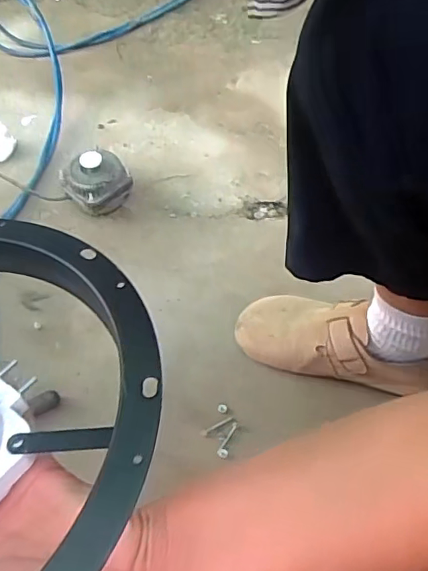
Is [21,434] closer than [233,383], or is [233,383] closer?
[21,434]

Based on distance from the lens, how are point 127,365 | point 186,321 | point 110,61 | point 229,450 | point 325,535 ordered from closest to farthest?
point 127,365, point 325,535, point 229,450, point 186,321, point 110,61

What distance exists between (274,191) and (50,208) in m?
0.332

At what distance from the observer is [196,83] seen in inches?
35.68

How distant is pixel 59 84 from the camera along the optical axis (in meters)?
0.872

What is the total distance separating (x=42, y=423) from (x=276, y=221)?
1.344 ft

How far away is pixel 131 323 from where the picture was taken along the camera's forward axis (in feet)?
0.806

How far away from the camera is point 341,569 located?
25.2 cm

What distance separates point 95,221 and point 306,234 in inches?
15.70

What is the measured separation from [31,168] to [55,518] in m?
0.653

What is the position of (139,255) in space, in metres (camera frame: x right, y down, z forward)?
(-0.101, -0.040, 0.711)

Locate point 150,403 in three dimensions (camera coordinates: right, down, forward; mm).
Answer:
(-26, 49, 218)

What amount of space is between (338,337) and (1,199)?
52.9 cm

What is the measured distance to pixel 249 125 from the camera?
0.849m

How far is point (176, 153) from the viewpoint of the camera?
828mm

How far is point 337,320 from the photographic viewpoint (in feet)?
1.892

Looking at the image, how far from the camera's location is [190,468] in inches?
22.12

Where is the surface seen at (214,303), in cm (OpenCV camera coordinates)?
(0.0, 2.3, 68.1)

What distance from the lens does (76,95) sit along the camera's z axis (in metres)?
0.874

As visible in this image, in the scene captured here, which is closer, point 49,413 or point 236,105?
point 49,413

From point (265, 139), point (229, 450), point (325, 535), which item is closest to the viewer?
point (325, 535)

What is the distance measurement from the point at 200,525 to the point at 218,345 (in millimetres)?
395
